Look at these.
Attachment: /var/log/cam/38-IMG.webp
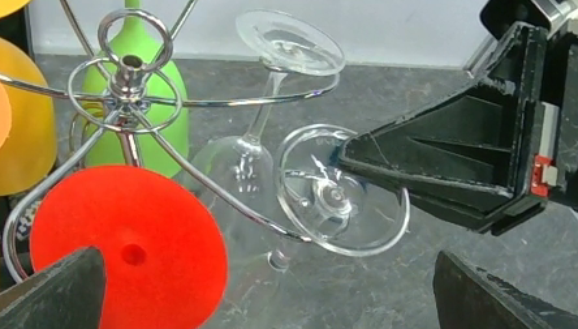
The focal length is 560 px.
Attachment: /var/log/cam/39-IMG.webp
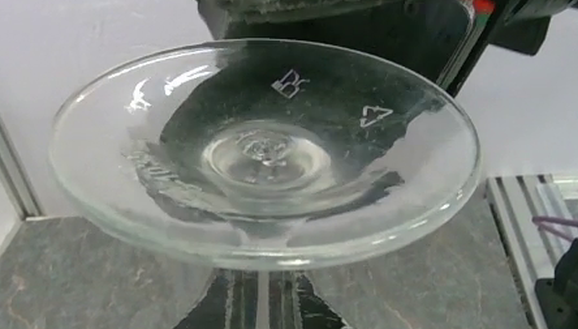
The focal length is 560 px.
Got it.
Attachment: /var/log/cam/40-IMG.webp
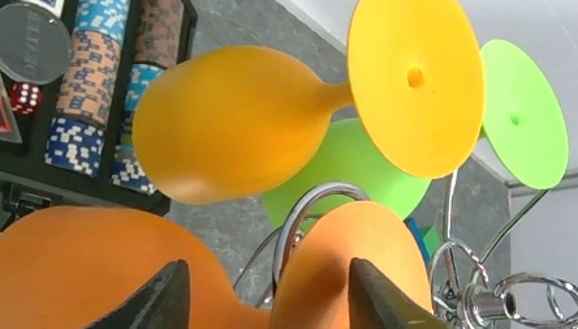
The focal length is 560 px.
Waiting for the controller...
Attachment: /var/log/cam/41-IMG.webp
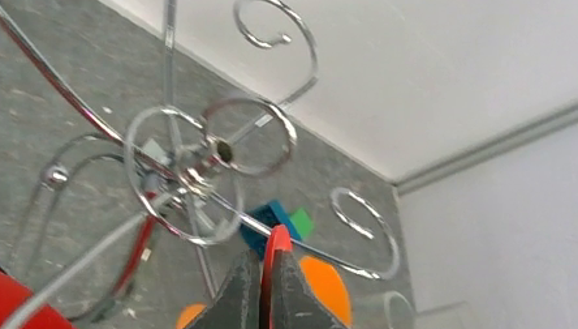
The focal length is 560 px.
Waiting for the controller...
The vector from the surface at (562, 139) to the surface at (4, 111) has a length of 86.5 centimetres.
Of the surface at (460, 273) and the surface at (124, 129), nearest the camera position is the surface at (124, 129).
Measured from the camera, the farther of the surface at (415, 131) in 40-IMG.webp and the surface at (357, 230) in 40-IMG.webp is the surface at (415, 131) in 40-IMG.webp.
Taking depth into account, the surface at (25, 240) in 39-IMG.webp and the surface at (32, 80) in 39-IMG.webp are 23.8 centimetres apart.
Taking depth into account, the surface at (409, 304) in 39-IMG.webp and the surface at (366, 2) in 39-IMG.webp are 58.4 centimetres apart.
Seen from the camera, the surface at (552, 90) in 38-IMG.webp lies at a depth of 28.3 centimetres.
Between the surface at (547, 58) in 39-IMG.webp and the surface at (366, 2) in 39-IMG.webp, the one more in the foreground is the surface at (366, 2) in 39-IMG.webp.
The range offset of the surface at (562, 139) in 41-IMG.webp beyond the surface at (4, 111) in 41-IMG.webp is 45.1 centimetres.
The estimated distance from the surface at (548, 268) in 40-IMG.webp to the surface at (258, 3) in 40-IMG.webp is 73.6 centimetres.
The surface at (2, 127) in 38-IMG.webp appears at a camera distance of 22.0 centimetres.
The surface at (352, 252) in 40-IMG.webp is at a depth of 14.7 centimetres.
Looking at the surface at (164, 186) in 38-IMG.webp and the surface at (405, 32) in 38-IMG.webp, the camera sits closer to the surface at (164, 186) in 38-IMG.webp.
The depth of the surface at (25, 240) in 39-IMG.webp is 82.8 centimetres.
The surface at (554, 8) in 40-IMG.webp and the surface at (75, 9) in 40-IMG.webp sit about 55.9 centimetres from each other.
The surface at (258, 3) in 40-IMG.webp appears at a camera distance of 66.8 centimetres.
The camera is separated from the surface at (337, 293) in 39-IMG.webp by 67.8 centimetres.
